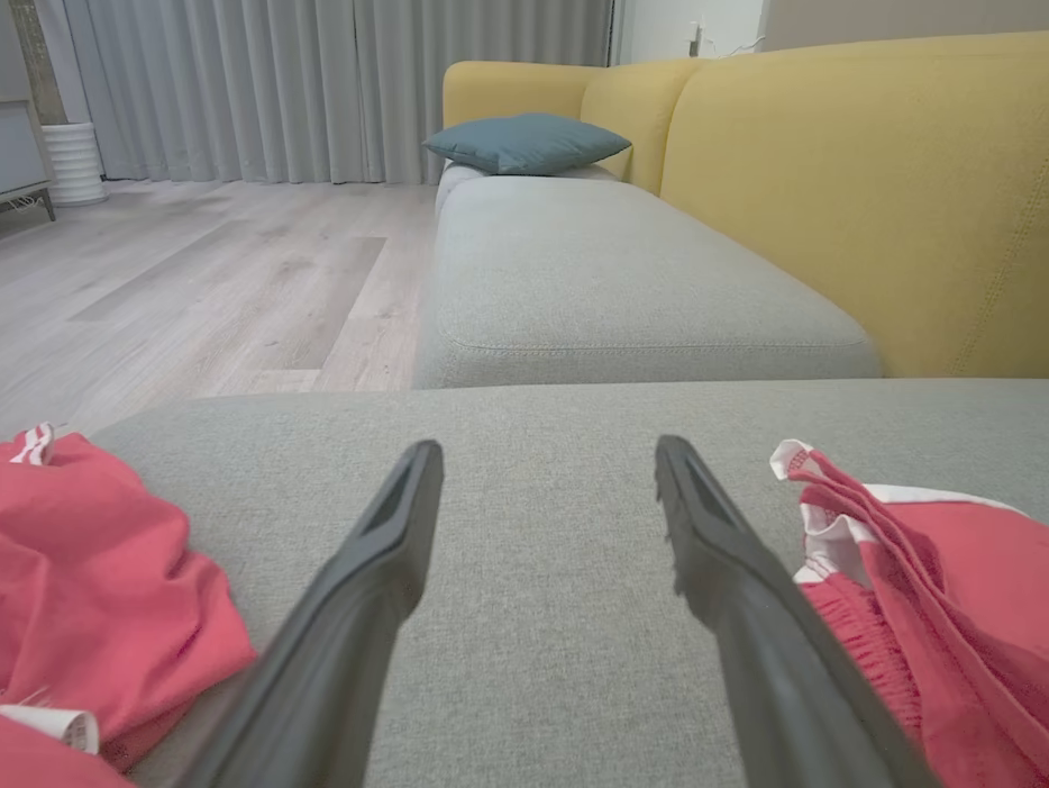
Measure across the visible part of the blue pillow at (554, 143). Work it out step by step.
True span ≈ 64.9 cm
Edges: (425, 143), (630, 143)
Span in pixels = 630 − 425 = 205 px
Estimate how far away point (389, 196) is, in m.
3.089
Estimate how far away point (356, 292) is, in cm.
167.5
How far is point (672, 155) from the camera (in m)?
1.454
